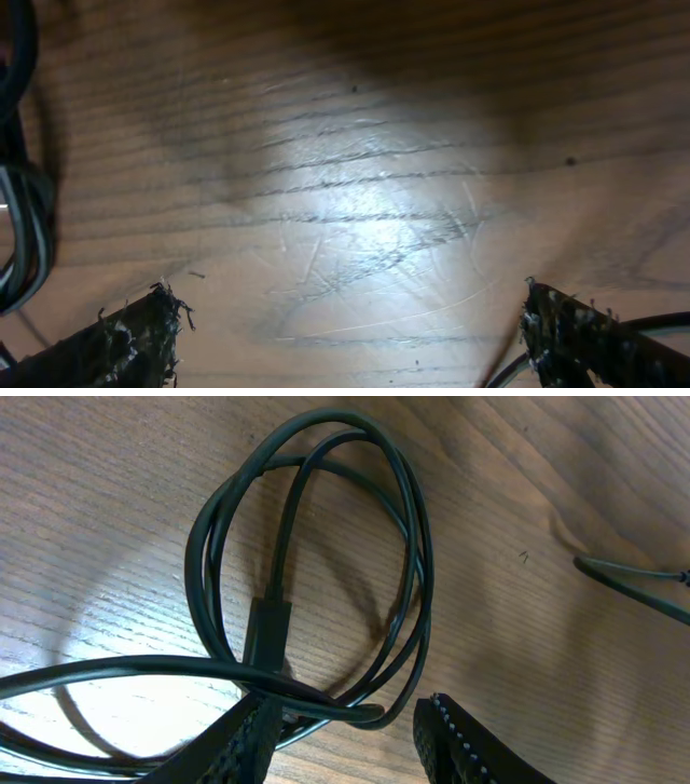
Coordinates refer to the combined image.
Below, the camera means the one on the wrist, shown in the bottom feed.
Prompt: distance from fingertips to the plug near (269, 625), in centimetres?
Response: 6.5 cm

